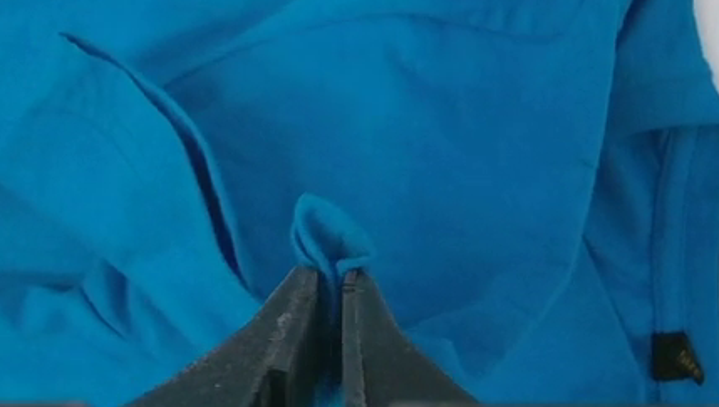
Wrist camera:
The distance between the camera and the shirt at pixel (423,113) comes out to 24.4 centimetres.
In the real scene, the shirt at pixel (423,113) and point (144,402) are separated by 17.8 centimetres, point to point.
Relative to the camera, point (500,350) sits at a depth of 22.9 centimetres.
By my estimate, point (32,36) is 25.9 centimetres from the camera.
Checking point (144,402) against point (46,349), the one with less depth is point (144,402).
